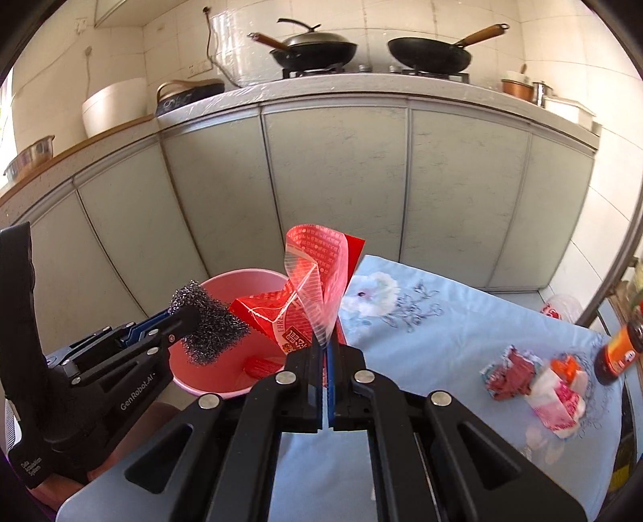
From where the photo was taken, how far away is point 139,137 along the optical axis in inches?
20.41

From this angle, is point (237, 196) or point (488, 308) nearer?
point (488, 308)

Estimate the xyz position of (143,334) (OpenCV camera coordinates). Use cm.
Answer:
(-11.3, 4.4, 12.2)

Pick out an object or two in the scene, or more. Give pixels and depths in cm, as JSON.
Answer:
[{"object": "desk", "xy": [442, 353], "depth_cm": 25.5}]

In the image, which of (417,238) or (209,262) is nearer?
(417,238)

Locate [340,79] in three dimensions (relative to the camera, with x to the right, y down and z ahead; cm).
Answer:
(4.5, -45.4, 48.0)

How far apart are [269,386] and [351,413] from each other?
0.03 m

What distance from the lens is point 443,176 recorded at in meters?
0.61

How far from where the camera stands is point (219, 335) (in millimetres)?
182

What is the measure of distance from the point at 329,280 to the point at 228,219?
0.77 metres

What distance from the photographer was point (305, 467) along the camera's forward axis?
0.17 metres

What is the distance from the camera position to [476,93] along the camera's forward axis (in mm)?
429

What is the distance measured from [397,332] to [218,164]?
696 millimetres

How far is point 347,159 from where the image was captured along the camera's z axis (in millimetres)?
631

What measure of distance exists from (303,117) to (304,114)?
0.01 metres

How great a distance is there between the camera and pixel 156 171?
0.64 m

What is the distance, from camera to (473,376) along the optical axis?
22.5 cm

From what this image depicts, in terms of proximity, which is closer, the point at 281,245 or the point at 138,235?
the point at 138,235
